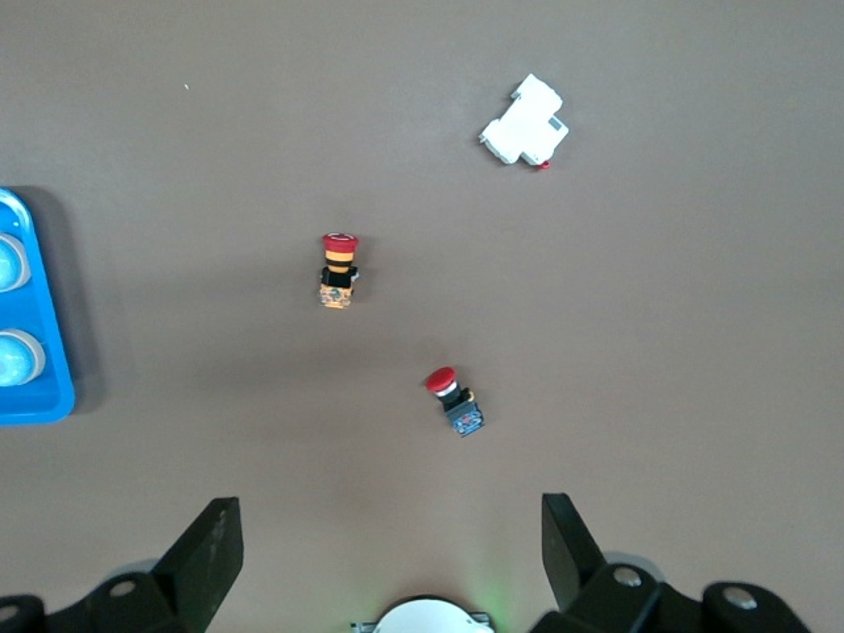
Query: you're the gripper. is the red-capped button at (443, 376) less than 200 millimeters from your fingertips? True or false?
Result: false
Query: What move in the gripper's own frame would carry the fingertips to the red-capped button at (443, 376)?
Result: right by 36 millimeters; down by 55 millimeters; forward by 418 millimeters
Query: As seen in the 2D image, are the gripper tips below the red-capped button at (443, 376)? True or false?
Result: true
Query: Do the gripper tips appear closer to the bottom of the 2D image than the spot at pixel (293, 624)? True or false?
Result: false
